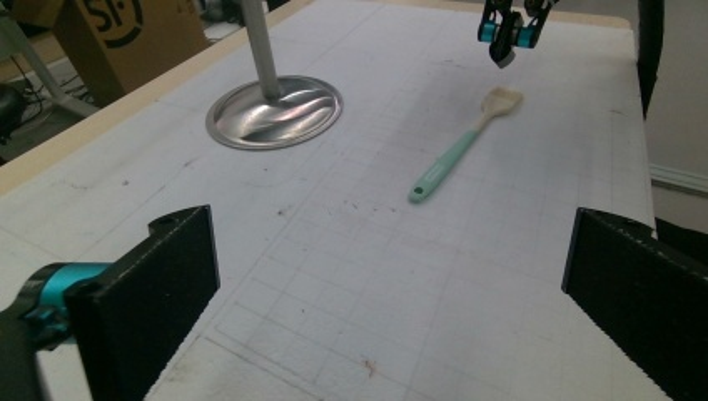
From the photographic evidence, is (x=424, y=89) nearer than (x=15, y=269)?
No

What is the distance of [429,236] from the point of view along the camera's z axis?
263 mm

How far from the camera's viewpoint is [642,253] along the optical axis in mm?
71

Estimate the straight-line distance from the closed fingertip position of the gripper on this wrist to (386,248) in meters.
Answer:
0.148

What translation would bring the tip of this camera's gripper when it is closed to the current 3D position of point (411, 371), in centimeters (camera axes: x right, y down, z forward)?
(2.2, 8.6, 8.4)

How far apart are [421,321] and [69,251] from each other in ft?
0.863

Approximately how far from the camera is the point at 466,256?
250 mm

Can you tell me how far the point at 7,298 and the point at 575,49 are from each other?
62.4 cm

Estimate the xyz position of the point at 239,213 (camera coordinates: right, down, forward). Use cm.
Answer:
(-9.2, 1.0, 29.1)

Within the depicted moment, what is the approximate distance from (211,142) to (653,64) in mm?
522

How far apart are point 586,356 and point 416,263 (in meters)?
0.108

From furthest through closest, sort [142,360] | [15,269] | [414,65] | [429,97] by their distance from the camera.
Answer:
[414,65] > [429,97] > [15,269] > [142,360]

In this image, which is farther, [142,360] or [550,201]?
[550,201]

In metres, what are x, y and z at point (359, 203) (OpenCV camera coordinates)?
(0.004, 0.002, 0.292)

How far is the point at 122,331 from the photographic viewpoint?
60 millimetres

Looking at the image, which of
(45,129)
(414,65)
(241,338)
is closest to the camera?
(241,338)

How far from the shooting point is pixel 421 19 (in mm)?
564

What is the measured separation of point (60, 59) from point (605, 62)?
8.859ft

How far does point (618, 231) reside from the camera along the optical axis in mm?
77

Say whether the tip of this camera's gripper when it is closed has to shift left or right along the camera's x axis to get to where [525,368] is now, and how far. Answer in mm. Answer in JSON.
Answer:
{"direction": "right", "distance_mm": 83}

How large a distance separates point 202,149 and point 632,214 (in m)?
0.370

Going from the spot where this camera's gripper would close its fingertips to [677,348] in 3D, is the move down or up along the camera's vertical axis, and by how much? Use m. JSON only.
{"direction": "down", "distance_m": 0.019}

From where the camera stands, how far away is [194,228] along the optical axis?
84mm

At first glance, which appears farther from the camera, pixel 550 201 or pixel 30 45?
pixel 30 45

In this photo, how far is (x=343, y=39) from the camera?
0.525 metres

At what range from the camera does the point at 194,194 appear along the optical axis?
30.8cm

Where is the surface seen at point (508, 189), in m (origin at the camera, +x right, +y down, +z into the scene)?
(0.125, -0.009, 0.293)
